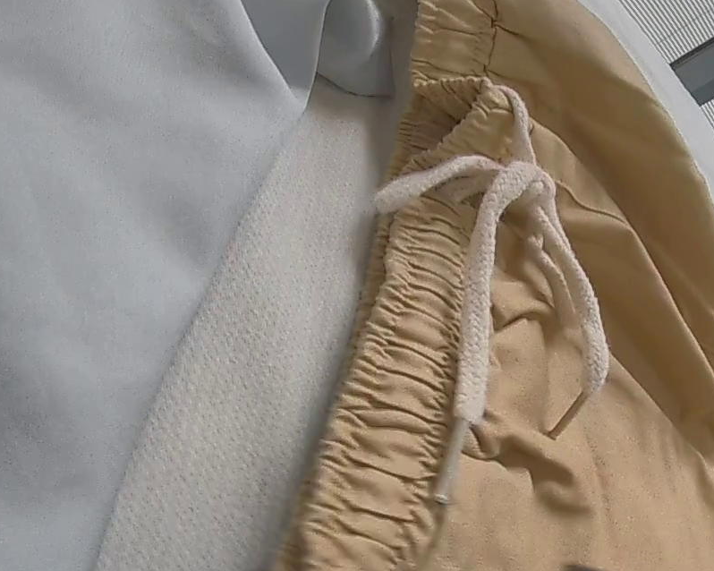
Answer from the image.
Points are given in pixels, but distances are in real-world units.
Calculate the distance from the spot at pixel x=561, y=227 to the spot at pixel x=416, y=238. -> roughly 2.2 inches
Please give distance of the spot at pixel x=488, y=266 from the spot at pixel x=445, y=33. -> roughly 3.3 inches
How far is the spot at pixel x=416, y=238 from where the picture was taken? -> roughly 5.2 inches
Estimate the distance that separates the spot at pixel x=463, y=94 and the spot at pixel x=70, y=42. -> roughly 4.3 inches
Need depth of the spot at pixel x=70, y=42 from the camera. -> roughly 3.4 inches
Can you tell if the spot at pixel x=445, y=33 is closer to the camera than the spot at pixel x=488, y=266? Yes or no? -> no
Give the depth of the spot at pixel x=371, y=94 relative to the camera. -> roughly 6.5 inches
